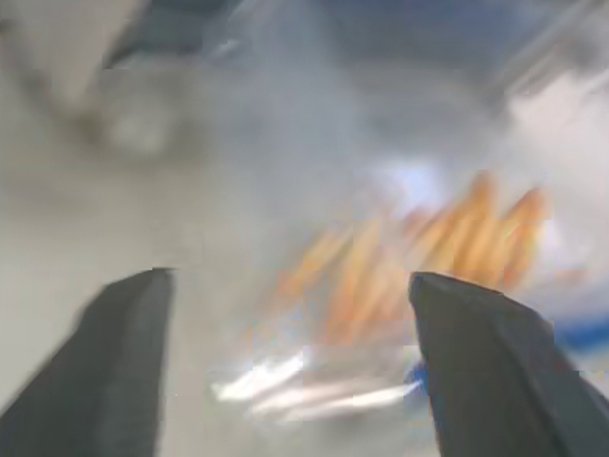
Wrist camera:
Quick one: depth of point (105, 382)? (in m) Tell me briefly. Estimated at 0.066 m.
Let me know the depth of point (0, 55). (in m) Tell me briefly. 0.204 m or so.
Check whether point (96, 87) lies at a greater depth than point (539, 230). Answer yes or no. no
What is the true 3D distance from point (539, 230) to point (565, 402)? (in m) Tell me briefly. Estimated: 0.264 m.
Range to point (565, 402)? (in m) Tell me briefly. The camera is 0.066 m from point (565, 402).
